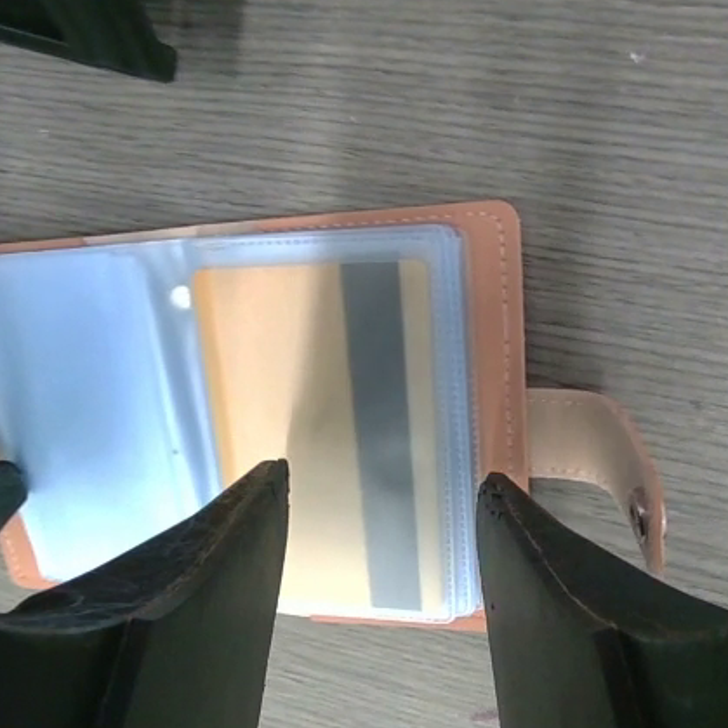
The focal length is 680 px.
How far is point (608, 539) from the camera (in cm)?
15.9
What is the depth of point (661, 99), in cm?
12.7
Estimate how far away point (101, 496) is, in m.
0.184
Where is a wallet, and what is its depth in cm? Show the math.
Location: (136, 369)
Opposite edges: (265, 221), (299, 614)
Apparent size = √((299 - 265)² + (614 - 221)²) = 394 px
True size ≈ 10.2 cm
Distance = focal length · true size / apparent size = 680 · 10.2 / 394 = 17.6 cm
